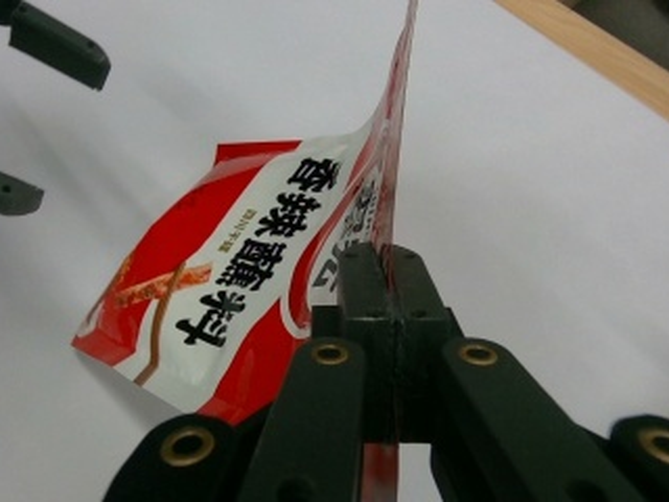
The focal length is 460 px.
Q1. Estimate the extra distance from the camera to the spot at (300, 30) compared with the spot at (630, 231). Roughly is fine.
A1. 3 inches.

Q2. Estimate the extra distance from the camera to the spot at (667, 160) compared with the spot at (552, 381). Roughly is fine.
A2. 3 inches.

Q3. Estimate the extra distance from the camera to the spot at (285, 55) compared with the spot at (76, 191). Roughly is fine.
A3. 3 inches.

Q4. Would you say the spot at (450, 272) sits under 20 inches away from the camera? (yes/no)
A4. Yes.

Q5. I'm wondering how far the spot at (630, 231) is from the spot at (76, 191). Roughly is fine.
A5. 14 inches.

